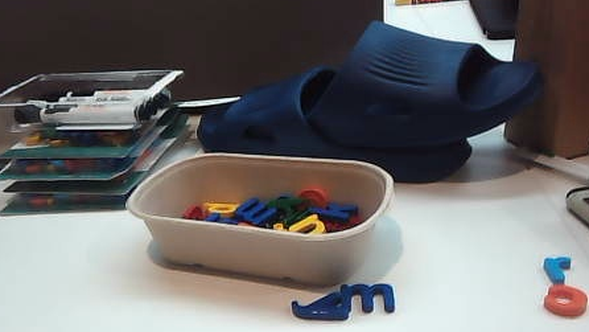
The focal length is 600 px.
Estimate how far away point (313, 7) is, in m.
0.655
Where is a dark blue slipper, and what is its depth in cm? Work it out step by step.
Position in the image: (406, 89)
Edge pixels: (413, 144), (437, 39)
Size in the image = sqrt((437 - 413)**2 + (144 - 39)**2) = 108 px
True size ~ 9.5 cm
Depth = focal length * true size / size in the image = 600 * 9.5 / 108 = 52.8 cm
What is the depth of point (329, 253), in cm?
37.5
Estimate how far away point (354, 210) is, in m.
0.451
